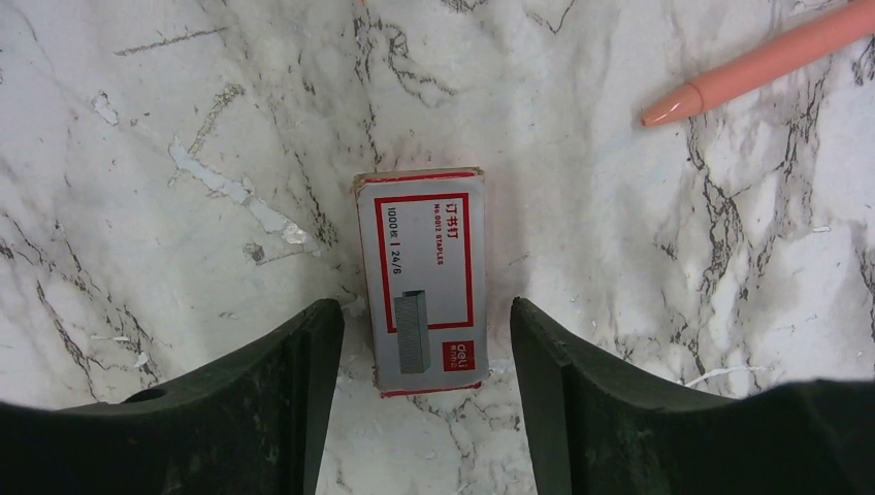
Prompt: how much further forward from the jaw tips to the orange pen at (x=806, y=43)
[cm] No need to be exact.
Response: 5 cm along the approach axis.

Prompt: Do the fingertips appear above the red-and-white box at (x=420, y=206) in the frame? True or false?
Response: False.

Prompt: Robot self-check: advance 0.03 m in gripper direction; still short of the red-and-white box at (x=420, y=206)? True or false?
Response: false

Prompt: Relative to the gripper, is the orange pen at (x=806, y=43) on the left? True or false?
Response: false

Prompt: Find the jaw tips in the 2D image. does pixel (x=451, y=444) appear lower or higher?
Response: In the 2D image, pixel (x=451, y=444) appears lower than the jaw tips.

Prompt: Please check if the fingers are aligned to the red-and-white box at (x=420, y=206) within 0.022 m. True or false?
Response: false

